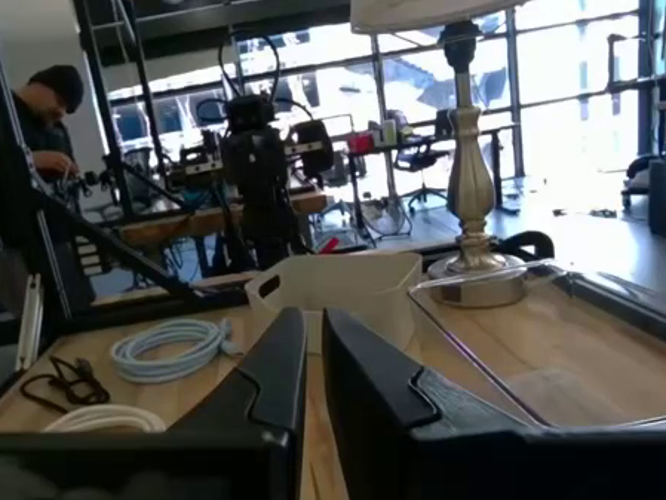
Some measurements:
Of the two, the spot at <241, 291> and the spot at <525, 199>, the farther is the spot at <525, 199>.
The spot at <651, 71> has a depth from the camera of 13.8 ft.
distance from the spot at <252, 248> to the spot at <241, 291> is roughly 0.2 ft
The camera is separated from the spot at <364, 92> by 15.3 ft.
